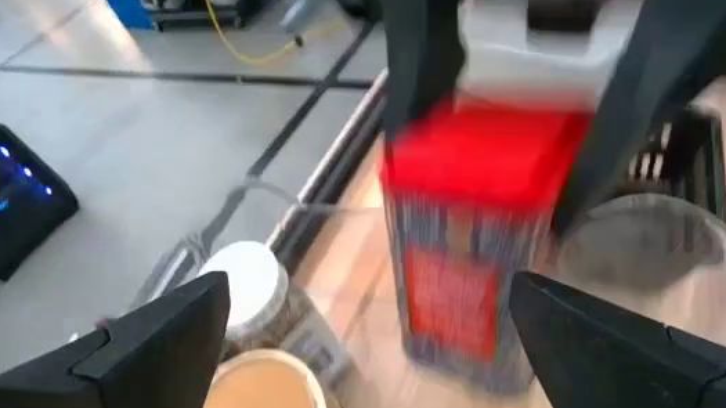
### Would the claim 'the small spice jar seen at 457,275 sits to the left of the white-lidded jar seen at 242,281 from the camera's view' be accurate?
no

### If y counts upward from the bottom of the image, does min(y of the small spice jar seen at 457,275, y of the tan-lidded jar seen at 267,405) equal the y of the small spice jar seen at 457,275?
no

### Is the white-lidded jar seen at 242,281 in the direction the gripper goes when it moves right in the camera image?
no

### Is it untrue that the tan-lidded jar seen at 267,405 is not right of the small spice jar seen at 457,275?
no

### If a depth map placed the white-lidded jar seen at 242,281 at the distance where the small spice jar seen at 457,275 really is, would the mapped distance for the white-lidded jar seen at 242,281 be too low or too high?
too low

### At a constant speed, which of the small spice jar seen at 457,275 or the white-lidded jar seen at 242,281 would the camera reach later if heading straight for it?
the white-lidded jar

